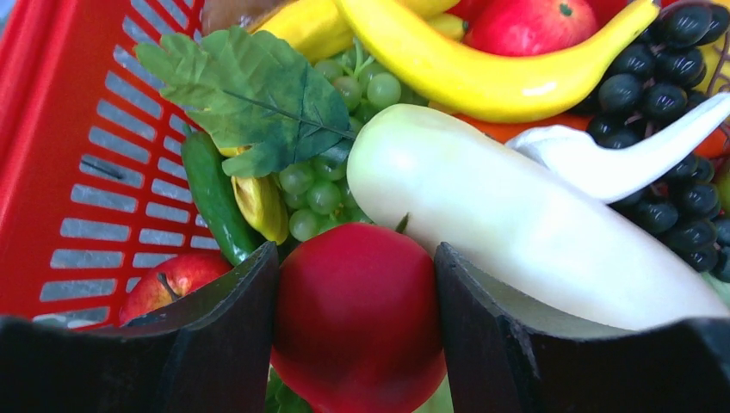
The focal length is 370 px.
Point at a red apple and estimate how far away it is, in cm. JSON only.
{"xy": [194, 268], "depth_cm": 21.9}
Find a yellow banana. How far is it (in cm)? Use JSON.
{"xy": [503, 89], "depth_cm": 17.9}
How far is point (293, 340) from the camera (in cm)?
11.8
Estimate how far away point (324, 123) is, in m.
0.18
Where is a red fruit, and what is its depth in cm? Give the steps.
Position in the image: (358, 350)
Opposite edges: (275, 317), (438, 317)
Apparent span = 438 − 275 = 163 px
True span ≈ 5.4 cm
Depth = focal length × true span / apparent span = 370 × 5.4 / 163 = 12.3 cm
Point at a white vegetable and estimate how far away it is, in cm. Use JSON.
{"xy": [487, 202], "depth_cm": 14.9}
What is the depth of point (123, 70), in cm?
20.3
